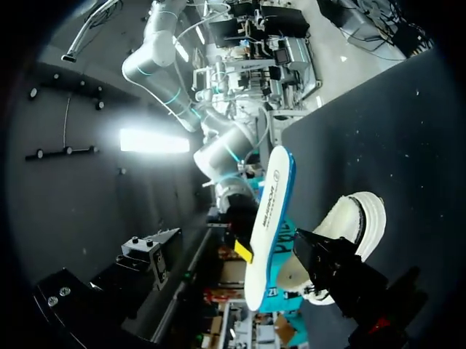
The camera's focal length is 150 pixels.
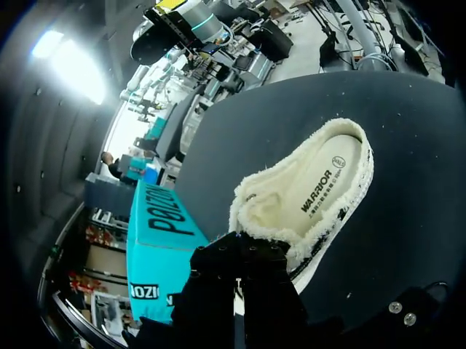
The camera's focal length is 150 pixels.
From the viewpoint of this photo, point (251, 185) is 12 centimeters away.
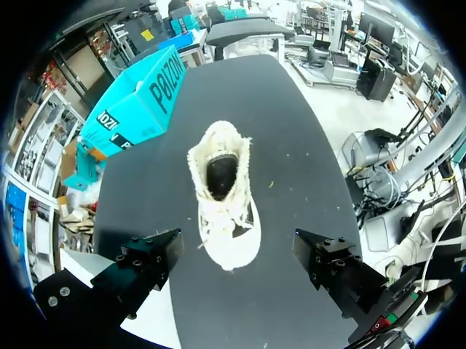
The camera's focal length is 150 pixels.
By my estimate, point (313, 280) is 7 centimeters from the camera.
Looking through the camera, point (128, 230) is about 29 centimeters away.
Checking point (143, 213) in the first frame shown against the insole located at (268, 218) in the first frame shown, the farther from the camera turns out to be point (143, 213) in the first frame shown.
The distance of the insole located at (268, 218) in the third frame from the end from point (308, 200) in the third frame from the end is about 31 centimeters.
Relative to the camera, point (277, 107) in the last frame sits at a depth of 36 centimeters.
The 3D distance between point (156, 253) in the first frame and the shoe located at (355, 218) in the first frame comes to 19 centimeters.
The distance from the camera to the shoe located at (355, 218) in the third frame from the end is 14 centimeters.
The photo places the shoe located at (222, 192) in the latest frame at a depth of 22 centimeters.
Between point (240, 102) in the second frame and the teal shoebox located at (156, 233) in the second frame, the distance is 39 centimeters.
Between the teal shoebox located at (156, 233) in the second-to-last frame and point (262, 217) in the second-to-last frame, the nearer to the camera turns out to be point (262, 217) in the second-to-last frame.
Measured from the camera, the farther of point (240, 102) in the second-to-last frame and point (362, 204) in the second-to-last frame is point (240, 102) in the second-to-last frame.
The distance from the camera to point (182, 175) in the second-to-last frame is 57 centimeters.
